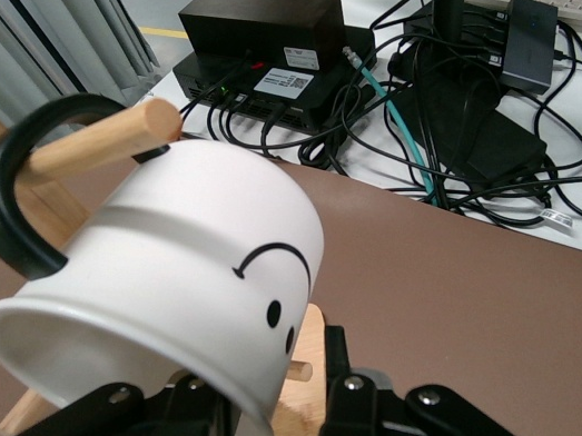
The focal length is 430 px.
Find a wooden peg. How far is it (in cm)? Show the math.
Location: (102, 141)
Opposite edges: (89, 124), (105, 165)
Size in the image = √((105 − 89)² + (165 − 124)²) = 44 px
Real size ≈ 1.0 cm
Distance = focal length × real size / size in the image = 430 × 1.0 / 44 = 9.8 cm
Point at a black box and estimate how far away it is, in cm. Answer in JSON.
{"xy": [264, 37], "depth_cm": 57.8}
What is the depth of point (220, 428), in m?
0.119
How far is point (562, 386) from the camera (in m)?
0.338
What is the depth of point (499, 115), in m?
0.498
